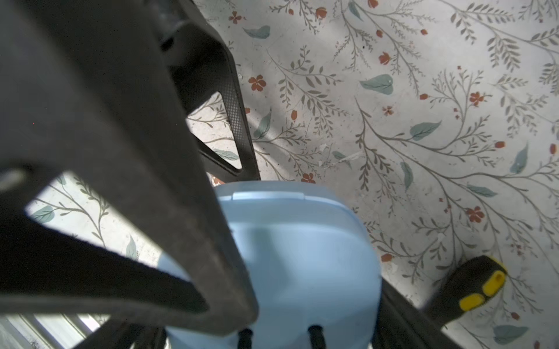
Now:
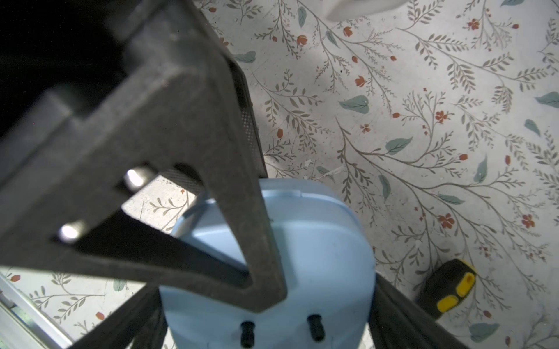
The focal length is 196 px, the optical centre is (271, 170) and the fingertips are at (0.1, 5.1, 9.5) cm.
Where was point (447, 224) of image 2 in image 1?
[475, 217]
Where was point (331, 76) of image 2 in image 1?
[352, 53]
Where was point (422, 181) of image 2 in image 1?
[450, 169]
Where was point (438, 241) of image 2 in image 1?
[464, 236]
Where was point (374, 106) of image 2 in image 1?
[399, 86]
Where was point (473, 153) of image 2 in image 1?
[512, 140]
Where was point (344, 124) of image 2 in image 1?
[364, 106]
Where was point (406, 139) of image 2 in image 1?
[434, 123]
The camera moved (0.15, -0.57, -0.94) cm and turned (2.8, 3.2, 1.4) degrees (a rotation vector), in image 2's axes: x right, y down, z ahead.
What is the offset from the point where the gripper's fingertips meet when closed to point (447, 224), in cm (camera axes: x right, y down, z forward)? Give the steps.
Same point in image 1: (475, 217)
Lens distortion: small
Without the rotation = (475, 217) rotated by (-2.8, -3.2, -1.4) degrees = (457, 220)
Shift in x = 457 - 447 = 10 px
Pixels from centre = 457 - 271 = 186 px
Depth = (focal length * move right - pixels from centre * move ahead) / shift = (196 * 0.15 - 186 * (-0.94)) / 10 = (29.4 - (-174.84)) / 10 = 204.24 / 10 = 20.4 cm
Right of the camera ~ 18.4 cm
Down from the camera ~ 5.2 cm
Offset = (right, down, depth) - fingertips = (18.4, 5.2, 20.4) - (0.1, 5.1, 9.5) = (18.3, 0.1, 10.9) cm
Between the fingers? no
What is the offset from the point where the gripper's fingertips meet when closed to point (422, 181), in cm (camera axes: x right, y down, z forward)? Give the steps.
Same point in image 1: (450, 169)
Lens distortion: small
Without the rotation = (450, 169) rotated by (-2.8, -3.2, -1.4) degrees = (431, 174)
Shift in x = 431 - 422 = 9 px, too small to triangulate
Depth ~ 21.5 cm
Right of the camera ~ 16.7 cm
Down from the camera ~ 1.0 cm
Offset = (right, down, depth) - fingertips = (16.7, 1.0, 21.5) - (0.1, 5.1, 9.5) = (16.6, -4.1, 12.0) cm
Between the fingers? no
